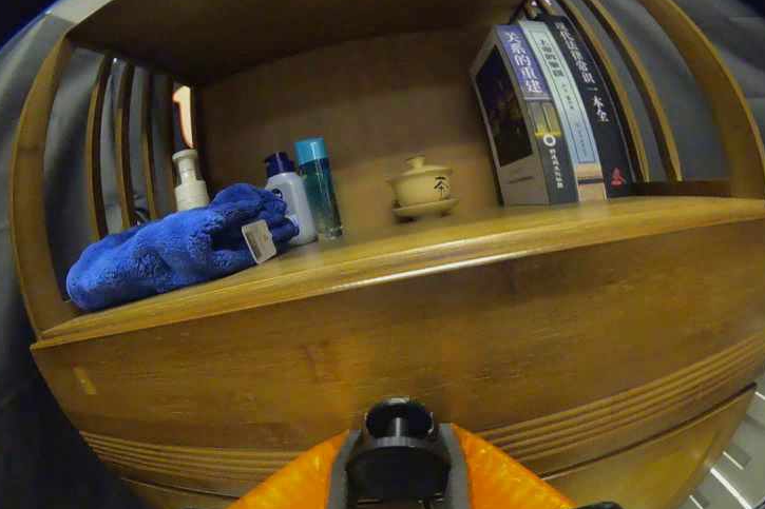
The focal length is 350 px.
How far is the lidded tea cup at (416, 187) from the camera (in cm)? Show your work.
Physical size ≈ 7.4 cm
Edge pixels: (393, 192), (451, 182)
Size in the image = √((451 − 393)² + (192 − 182)²) = 59 px
Distance from the camera = focal length × physical size ÷ size in the image = 350 × 7.4 ÷ 59 = 43.9 cm
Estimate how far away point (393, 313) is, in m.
0.139
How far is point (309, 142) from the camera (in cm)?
39.2
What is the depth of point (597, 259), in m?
0.131
